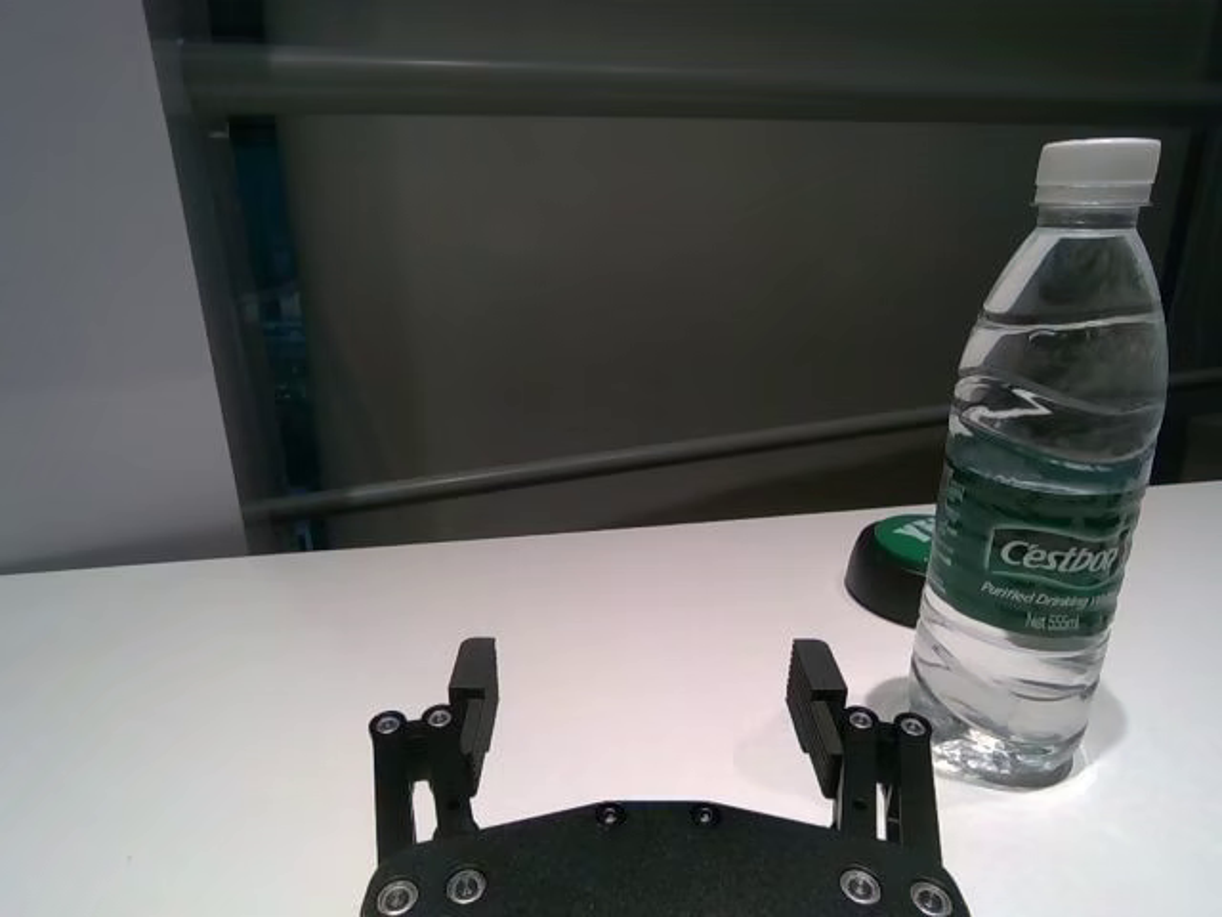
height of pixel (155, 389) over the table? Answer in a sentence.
Measured up from the table, pixel (155, 389) is at 11.0 centimetres.
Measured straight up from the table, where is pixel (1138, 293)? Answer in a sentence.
Measured up from the table, pixel (1138, 293) is at 18.5 centimetres.
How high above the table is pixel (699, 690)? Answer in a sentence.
Relative to the table, the height of pixel (699, 690) is 0.0 centimetres.
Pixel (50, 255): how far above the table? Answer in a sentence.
Relative to the table, the height of pixel (50, 255) is 19.2 centimetres.
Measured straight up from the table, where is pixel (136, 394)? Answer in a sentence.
Measured up from the table, pixel (136, 394) is at 10.8 centimetres.
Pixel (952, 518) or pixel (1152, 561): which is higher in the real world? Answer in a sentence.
Of pixel (952, 518) and pixel (1152, 561), pixel (952, 518) is higher.
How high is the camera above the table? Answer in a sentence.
The lens's height over the table is 21.4 centimetres.
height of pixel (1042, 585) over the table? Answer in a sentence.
Relative to the table, the height of pixel (1042, 585) is 9.1 centimetres.
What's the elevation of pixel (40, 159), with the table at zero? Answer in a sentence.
Measured up from the table, pixel (40, 159) is at 24.3 centimetres.
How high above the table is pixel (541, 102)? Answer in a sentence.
Relative to the table, the height of pixel (541, 102) is 29.1 centimetres.
